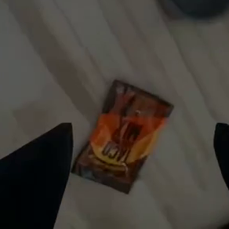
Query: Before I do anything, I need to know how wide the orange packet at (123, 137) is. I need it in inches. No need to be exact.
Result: 3 in.
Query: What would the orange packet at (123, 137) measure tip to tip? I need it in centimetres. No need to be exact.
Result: 12 cm.
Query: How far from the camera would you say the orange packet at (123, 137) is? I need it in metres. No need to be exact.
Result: 0.30 m.
